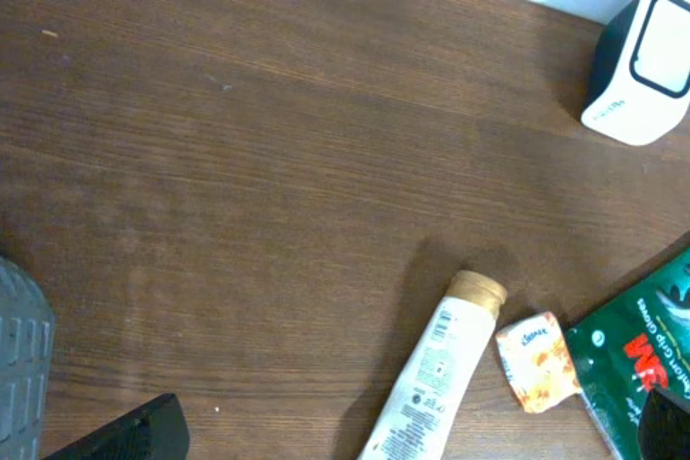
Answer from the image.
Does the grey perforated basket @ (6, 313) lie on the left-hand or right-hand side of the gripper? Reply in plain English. To reach the grey perforated basket @ (6, 313), the hand has to go left.
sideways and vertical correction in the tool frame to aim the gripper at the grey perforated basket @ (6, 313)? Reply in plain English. In gripper coordinates, pointing the fingers straight at the grey perforated basket @ (6, 313) calls for a shift of 198 mm left and 50 mm down.
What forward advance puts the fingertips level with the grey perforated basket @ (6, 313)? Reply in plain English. For the fingertips to be even with the grey perforated basket @ (6, 313), the arm must advance 115 mm.
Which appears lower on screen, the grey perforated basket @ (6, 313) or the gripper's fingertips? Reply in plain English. The gripper's fingertips are lower in the photo.
